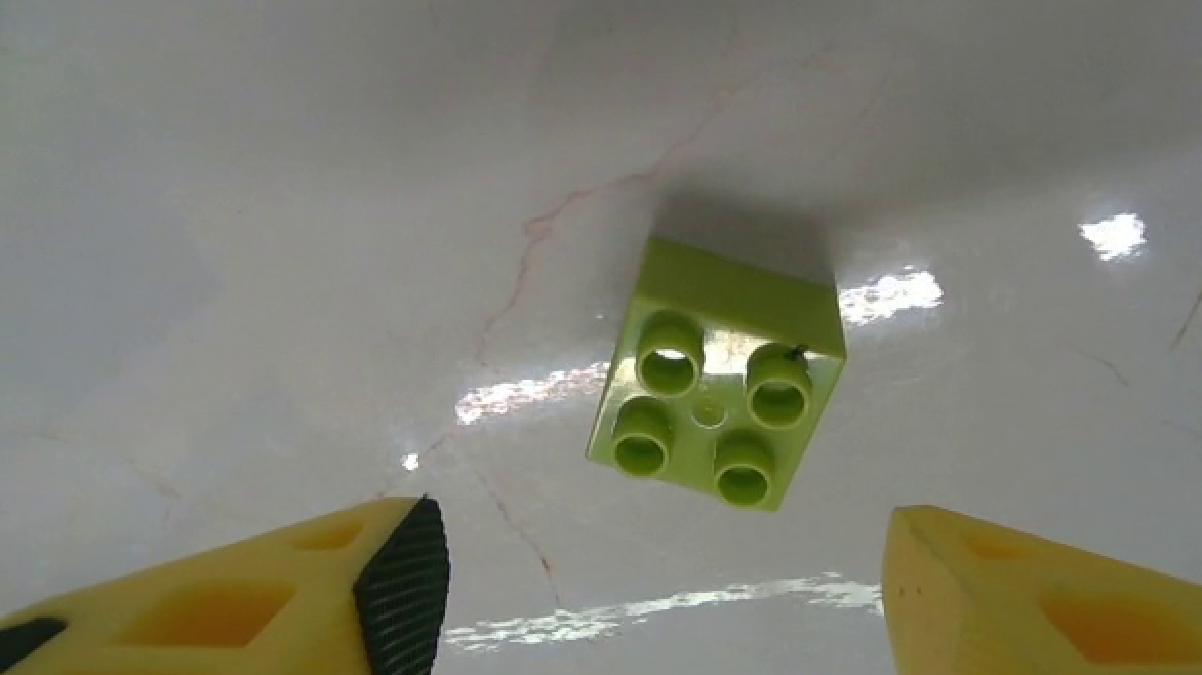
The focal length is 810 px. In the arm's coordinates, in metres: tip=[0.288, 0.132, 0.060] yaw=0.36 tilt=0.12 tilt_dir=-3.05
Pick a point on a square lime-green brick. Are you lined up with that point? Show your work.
Square lime-green brick: at (718, 374)
Spot straight below the gripper: (685, 400)
Error right in the image ≈ 0.005 m
Error up in the image ≈ 0.005 m
Image right, in the arm's axes = (cos(yaw), sin(yaw)) = (cos(0.36), sin(0.36)) = (0.936, 0.352)
Image up, in the arm's axes = (-sin(yaw), cos(yaw)) = (-0.352, 0.936)
Move = error right × image right + error up × image up = 0.005 × (0.936, 0.352) + 0.005 × (-0.352, 0.936) = (0.003, 0.006) m
Goal = tip + move = (0.288, 0.132) + (0.003, 0.006) = (0.291, 0.138) m
Distance to move = √(0.003² + 0.006²) = 0.007 m
Lined up (within 0.02 m)? 0.007 < 0.02, so yes
